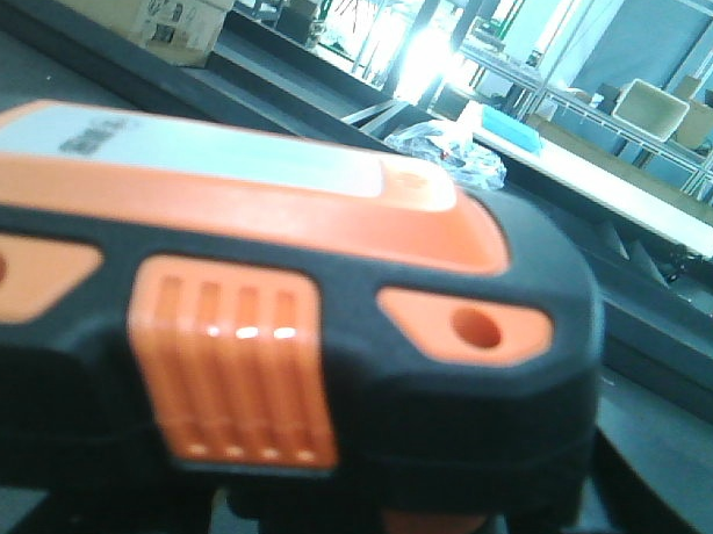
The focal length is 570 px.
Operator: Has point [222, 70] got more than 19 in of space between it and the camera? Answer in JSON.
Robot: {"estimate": true}
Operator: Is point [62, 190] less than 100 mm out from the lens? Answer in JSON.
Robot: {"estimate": true}
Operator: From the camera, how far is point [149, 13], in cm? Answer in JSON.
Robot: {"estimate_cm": 81.6}
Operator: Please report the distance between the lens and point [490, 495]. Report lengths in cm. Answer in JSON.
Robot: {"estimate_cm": 6.6}
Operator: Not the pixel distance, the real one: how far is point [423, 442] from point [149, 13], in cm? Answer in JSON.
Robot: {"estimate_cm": 89.9}
